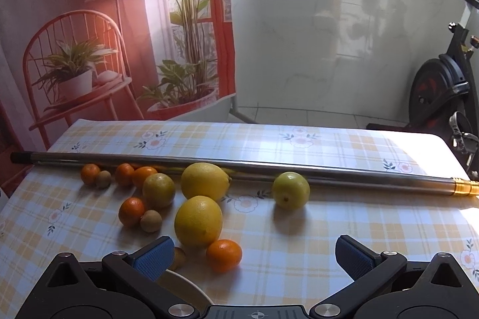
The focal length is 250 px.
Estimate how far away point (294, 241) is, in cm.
28.6
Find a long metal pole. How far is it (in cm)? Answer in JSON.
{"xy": [266, 171], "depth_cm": 34.2}
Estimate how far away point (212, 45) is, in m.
0.98
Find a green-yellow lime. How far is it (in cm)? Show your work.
Location: (290, 190)
Edges: (272, 185), (309, 197)
Apparent span = sqrt((309 - 272)^2 + (197 - 185)^2) = 39 px
Real span: about 4.8 cm
Distance from the camera = focal length * real span / apparent span = 250 * 4.8 / 39 = 30.8 cm
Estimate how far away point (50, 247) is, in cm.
27.0
